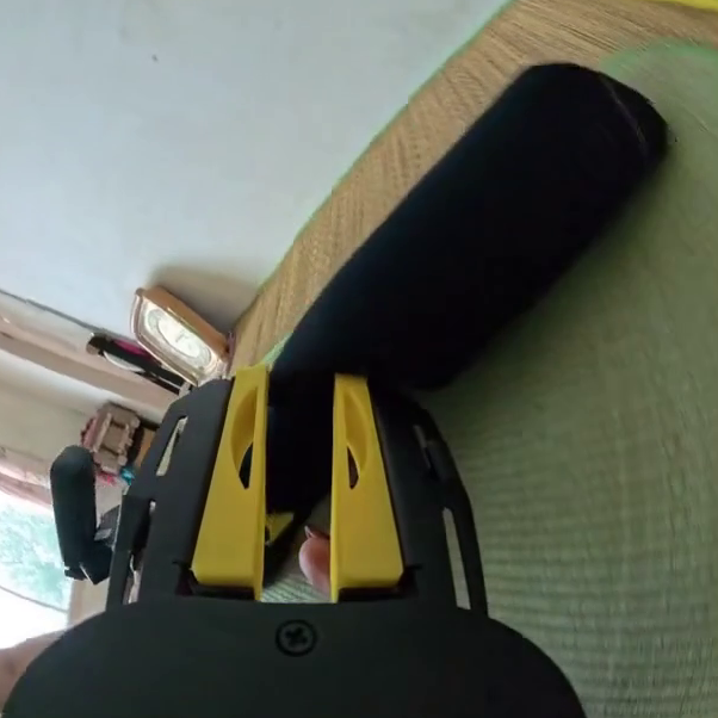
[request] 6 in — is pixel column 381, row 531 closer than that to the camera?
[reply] yes
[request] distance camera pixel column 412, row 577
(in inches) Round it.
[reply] 2 in
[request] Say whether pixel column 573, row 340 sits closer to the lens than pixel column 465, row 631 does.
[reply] no
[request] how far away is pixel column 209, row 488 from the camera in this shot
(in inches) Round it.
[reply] 3 in
